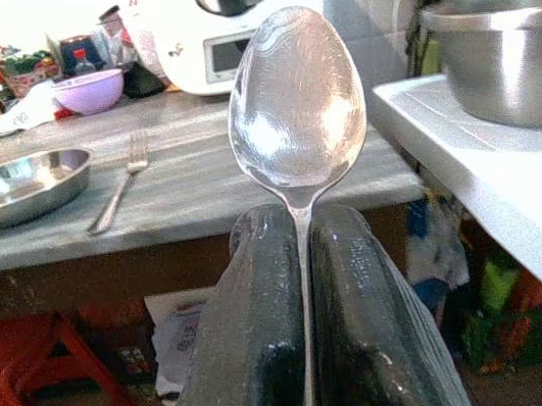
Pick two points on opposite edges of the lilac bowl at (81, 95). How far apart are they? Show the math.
Real size: about 12.5 cm
Edges: (58, 101), (123, 86)
Size in pixels = sqrt((123 - 58)^2 + (101 - 86)^2) = 67 px
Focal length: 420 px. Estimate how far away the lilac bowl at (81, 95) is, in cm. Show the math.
Depth = focal length * real size / size in pixels = 420 * 12.5 / 67 = 78.4 cm
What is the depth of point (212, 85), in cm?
67.3
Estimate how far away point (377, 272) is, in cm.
6.8
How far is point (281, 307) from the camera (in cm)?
6.2
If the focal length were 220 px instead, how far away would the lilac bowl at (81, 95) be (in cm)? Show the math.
Depth = focal length * real size / size in pixels = 220 * 12.5 / 67 = 41.0 cm
